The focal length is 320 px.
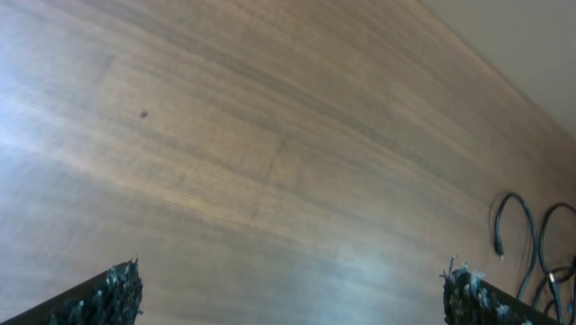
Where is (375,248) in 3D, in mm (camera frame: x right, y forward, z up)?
(103, 372, -101)

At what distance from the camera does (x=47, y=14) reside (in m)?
0.25

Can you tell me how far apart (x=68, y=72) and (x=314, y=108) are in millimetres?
224

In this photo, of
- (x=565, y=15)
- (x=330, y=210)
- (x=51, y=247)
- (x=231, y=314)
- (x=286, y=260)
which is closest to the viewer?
(x=51, y=247)

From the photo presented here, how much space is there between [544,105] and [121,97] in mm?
701

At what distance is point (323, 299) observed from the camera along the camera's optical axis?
332 mm

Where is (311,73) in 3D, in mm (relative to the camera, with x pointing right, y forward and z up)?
(26, 359, 98)

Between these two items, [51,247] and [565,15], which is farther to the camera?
[565,15]

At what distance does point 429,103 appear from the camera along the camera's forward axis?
1.461ft

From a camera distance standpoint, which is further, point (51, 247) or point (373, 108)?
point (373, 108)

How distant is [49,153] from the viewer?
0.24 meters

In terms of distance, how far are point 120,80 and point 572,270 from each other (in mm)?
797

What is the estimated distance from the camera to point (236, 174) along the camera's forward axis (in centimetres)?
30.5

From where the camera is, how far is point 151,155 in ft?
0.90

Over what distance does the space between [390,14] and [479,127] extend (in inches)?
8.94

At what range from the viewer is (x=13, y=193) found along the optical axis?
0.23m

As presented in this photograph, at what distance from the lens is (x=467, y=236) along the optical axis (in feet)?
1.49

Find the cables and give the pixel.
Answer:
(554,258)
